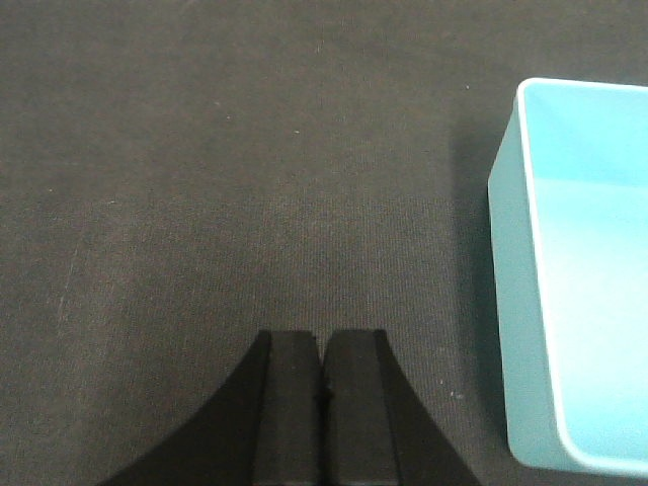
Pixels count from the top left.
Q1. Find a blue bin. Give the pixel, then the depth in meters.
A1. (578,293), 0.372 metres

